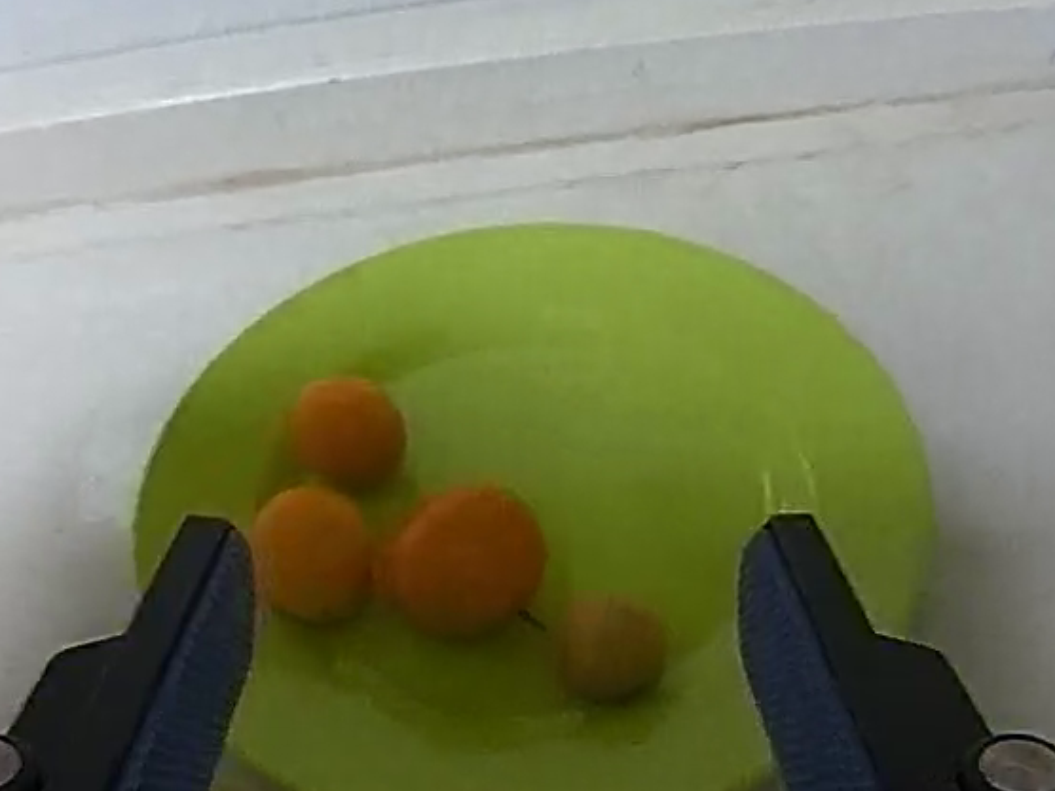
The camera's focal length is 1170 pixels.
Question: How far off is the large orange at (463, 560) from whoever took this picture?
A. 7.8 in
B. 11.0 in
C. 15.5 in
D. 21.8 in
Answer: B. 11.0 in

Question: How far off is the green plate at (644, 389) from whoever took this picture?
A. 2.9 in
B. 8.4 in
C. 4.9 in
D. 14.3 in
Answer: D. 14.3 in

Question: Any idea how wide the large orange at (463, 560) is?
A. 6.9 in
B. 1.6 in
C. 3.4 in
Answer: B. 1.6 in

